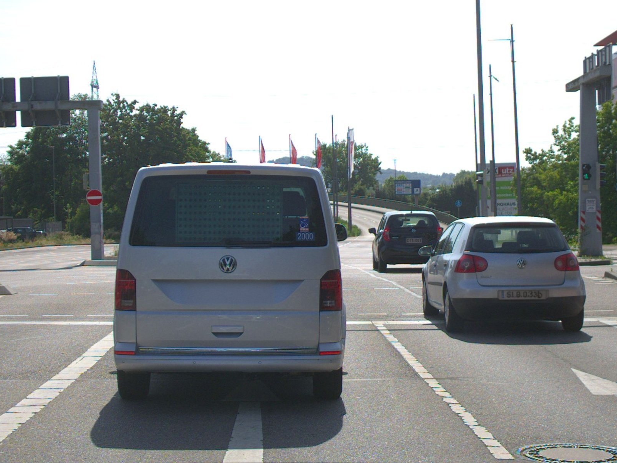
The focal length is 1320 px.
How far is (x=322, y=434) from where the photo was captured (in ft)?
30.3

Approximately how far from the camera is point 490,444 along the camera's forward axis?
8.80 meters

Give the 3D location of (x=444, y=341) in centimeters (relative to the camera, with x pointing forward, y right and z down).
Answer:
(1575, 162, 130)

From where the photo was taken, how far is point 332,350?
32.2 feet

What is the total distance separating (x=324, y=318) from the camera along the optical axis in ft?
32.4

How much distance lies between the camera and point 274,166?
33.1 ft

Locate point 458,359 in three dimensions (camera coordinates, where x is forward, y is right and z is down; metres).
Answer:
(14.04, 1.59, 1.34)

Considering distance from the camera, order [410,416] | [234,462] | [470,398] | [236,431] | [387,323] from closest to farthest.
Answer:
[234,462], [236,431], [410,416], [470,398], [387,323]

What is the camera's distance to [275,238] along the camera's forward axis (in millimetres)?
9899

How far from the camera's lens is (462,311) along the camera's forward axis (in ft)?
55.2

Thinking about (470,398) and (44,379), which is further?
(44,379)

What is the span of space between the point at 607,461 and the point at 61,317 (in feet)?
39.0

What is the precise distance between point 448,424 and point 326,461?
67.6 inches

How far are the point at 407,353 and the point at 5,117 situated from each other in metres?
36.7

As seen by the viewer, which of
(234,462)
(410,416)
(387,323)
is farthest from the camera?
(387,323)

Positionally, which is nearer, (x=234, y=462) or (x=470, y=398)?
(x=234, y=462)

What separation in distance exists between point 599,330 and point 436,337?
2024mm

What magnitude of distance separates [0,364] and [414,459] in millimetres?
6280

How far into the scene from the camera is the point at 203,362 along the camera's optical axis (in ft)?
32.1

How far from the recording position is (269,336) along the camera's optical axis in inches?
385

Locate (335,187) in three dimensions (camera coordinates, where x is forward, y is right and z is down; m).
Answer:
(10.18, 0.21, -0.33)

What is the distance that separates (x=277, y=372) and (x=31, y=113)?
134 feet

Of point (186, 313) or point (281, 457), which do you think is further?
point (186, 313)
